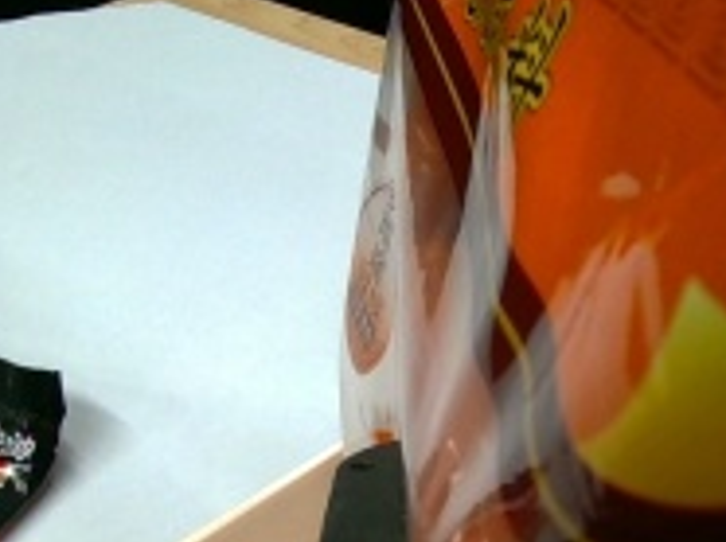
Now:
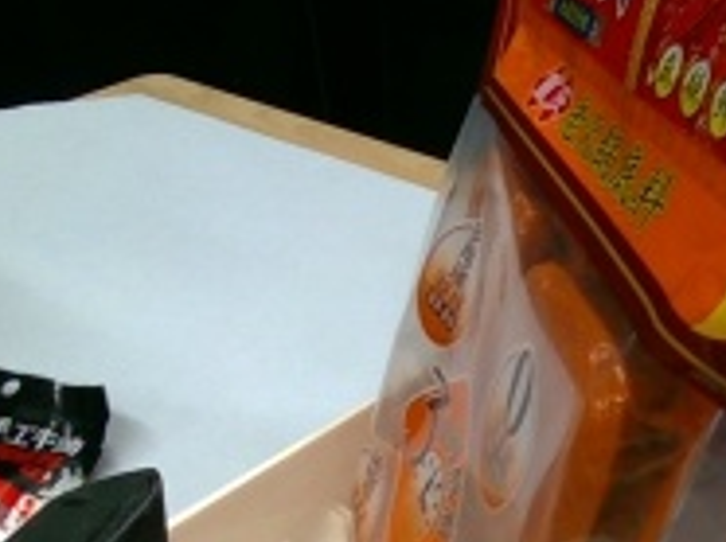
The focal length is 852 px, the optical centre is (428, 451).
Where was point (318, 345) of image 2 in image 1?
[338, 316]
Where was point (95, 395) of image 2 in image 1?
[52, 383]
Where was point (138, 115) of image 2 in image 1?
[159, 25]
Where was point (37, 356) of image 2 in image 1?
out of view
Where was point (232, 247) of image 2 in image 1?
[247, 188]
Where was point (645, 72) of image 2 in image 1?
out of view
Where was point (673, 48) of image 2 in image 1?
out of view
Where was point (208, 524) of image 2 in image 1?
out of view
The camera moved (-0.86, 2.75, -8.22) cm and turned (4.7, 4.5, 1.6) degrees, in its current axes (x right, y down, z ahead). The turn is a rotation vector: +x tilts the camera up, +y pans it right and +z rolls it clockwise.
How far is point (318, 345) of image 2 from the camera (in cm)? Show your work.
Match in image 1: (338, 316)
Lens distortion: small
With the camera's turn undone = (338, 316) rotated by (-4.7, -4.5, -1.6) degrees = (268, 389)
Parallax in x = 268 - 318 = -50 px
Pixels from centre = 268 - 428 = -160 px
Depth = (focal length * move right - pixels from centre * move ahead) / parallax = (852 * (-0.86) - (-160) * (-8.22)) / (-50) = (-732.72 - 1315.2) / (-50) = -2047.92 / (-50) = 41.0 cm
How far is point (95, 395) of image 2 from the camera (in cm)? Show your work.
Match in image 1: (52, 383)
Lens distortion: small
With the camera's turn undone = (52, 383) rotated by (-4.7, -4.5, -1.6) degrees = (-31, 464)
Parallax in x = -31 - 95 = -126 px
Pixels from centre = -31 - 428 = -459 px
Depth = (focal length * move right - pixels from centre * move ahead) / parallax = (852 * (-0.86) - (-459) * (-8.22)) / (-126) = (-732.72 - 3772.98) / (-126) = -4505.7 / (-126) = 35.8 cm
